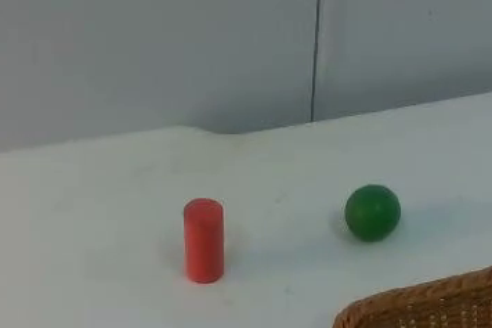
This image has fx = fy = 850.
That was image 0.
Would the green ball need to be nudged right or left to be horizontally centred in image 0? left
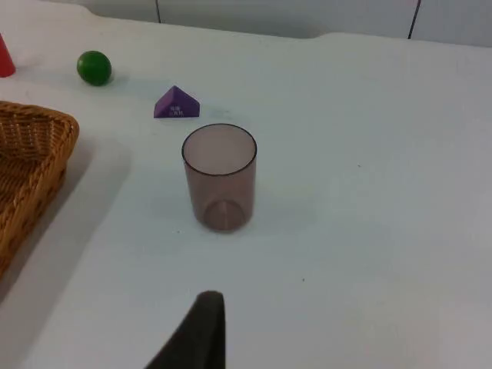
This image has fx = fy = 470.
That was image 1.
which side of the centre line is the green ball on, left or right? left
